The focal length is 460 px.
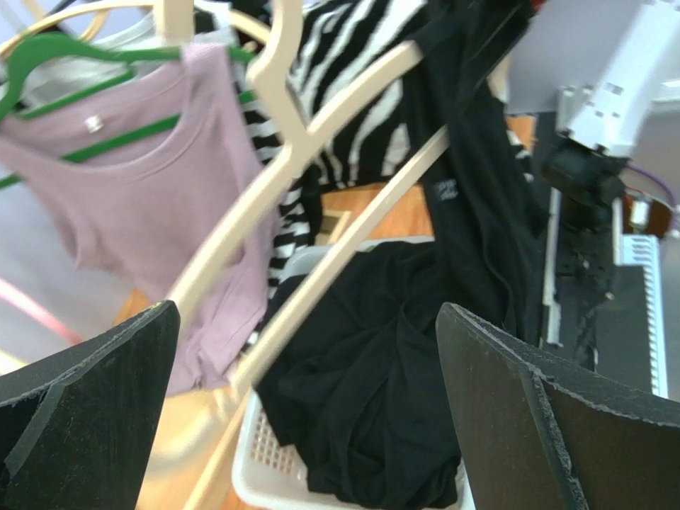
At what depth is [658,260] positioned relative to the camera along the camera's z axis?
2.017ft

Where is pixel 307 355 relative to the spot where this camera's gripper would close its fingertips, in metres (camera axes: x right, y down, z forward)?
(-0.032, 0.107, 0.428)

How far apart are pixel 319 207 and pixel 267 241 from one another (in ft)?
0.320

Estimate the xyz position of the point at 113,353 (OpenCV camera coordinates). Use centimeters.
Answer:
(-5.0, 2.2, 9.8)

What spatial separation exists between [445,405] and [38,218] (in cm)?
68.6

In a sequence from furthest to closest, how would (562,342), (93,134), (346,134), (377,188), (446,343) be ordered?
(377,188) → (346,134) → (562,342) → (93,134) → (446,343)

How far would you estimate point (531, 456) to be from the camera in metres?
0.088

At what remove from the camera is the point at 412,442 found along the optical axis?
0.448m

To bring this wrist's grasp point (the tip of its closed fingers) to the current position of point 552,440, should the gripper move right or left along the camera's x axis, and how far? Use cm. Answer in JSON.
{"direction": "right", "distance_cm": 4.7}

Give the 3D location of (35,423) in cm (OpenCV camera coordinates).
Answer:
(-4.8, 2.7, 6.9)

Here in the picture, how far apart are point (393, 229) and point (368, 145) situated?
15.0 cm

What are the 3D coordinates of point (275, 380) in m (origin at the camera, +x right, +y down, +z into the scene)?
(-0.080, 0.153, 0.557)

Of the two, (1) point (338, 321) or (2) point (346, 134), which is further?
(2) point (346, 134)

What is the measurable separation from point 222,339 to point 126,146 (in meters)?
0.329

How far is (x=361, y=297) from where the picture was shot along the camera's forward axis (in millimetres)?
550

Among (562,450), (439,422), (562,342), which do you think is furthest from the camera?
(562,342)

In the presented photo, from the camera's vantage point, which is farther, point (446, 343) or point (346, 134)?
point (346, 134)

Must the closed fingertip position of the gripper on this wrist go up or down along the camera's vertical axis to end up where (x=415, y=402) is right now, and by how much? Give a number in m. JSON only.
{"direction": "down", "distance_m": 0.122}

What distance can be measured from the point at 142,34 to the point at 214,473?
519 mm

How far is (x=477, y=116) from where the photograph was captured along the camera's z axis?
0.354 meters

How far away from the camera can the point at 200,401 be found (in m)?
0.690

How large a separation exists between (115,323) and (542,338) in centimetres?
73.2

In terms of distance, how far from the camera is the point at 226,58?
0.448 meters

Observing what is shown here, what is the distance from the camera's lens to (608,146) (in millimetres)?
540

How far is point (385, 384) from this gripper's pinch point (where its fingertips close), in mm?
335

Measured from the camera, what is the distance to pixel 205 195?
577mm

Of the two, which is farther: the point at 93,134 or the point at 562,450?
the point at 93,134
